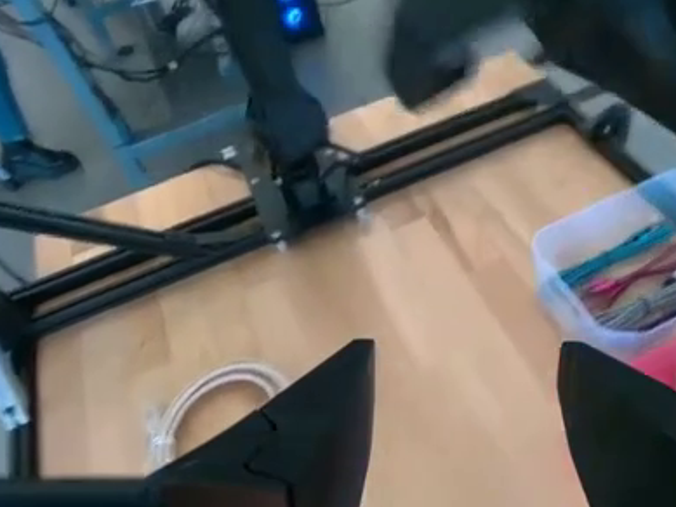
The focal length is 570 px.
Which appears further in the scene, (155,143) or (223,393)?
(155,143)

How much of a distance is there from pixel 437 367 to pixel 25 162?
2.165 meters

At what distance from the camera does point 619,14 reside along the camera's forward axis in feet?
0.618

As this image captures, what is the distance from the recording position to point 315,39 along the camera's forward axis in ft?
8.979

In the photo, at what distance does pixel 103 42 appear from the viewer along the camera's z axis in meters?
2.611

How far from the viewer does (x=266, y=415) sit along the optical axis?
7.4 centimetres

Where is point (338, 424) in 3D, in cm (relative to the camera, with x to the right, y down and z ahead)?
(0.0, 2.2, 7.3)

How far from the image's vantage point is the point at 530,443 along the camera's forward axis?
1.589 feet

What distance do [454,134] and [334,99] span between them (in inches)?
66.81

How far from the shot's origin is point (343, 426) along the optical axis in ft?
0.251

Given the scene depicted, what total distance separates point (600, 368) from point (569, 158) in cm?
67.9

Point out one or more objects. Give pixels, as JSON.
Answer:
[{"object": "clear bin", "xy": [657, 271]}]

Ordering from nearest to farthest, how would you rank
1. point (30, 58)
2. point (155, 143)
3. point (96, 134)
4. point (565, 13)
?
1. point (565, 13)
2. point (155, 143)
3. point (96, 134)
4. point (30, 58)

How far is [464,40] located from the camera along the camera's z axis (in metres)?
0.206

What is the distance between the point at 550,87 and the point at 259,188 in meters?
0.422

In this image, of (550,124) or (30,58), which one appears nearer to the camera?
(550,124)

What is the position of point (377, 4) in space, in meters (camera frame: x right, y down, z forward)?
(0.206, -1.246, 2.836)

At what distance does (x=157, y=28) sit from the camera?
8.312 ft
